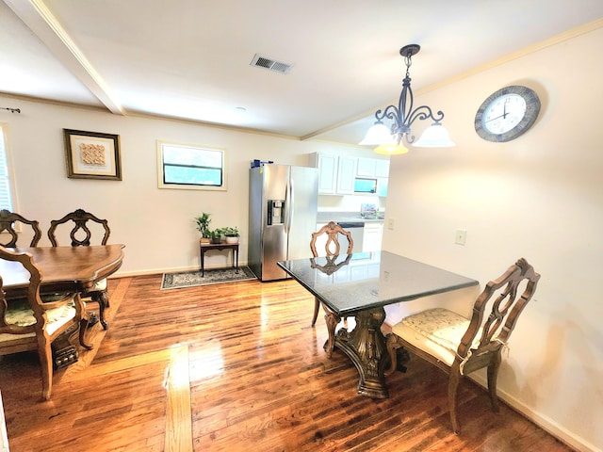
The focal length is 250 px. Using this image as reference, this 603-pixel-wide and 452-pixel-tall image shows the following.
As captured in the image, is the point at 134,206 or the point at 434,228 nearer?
the point at 434,228

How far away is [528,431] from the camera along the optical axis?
5.15 feet

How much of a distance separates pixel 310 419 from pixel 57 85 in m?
3.85

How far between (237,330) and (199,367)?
0.54 metres

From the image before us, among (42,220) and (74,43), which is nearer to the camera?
(74,43)

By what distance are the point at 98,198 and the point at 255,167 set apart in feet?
7.36

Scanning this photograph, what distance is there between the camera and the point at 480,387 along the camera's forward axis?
1.91 m

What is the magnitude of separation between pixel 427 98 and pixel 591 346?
2.09 metres

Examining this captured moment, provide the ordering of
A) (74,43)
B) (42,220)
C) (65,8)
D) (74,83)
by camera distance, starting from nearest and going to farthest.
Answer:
1. (65,8)
2. (74,43)
3. (74,83)
4. (42,220)

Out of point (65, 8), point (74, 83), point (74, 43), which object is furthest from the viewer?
point (74, 83)

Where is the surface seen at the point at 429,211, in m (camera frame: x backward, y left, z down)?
(-2.31, -1.18, -0.13)

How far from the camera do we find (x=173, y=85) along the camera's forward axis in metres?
2.48

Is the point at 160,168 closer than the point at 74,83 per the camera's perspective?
No

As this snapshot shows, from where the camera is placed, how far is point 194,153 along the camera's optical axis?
3982 millimetres

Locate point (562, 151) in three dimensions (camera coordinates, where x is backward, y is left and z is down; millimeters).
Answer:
(-1501, -1564, -450)

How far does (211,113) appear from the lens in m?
3.37

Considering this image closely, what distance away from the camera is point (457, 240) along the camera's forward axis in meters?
2.08

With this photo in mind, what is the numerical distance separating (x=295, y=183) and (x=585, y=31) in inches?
118

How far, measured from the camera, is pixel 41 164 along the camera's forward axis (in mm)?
3170

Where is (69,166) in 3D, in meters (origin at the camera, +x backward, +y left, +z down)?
(-3.27, 3.03, -0.78)

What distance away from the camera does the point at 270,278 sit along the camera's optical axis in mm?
3867

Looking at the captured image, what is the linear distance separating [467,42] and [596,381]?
2.14m

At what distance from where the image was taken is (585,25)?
1.37 metres
